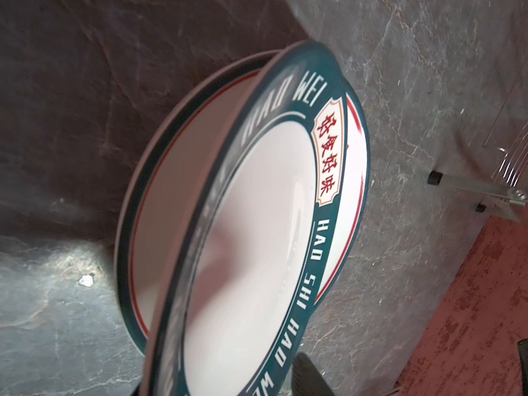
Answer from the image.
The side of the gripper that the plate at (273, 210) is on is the right.
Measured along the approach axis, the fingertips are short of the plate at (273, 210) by 60 mm.
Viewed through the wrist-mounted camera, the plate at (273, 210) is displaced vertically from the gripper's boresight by 30 mm up.
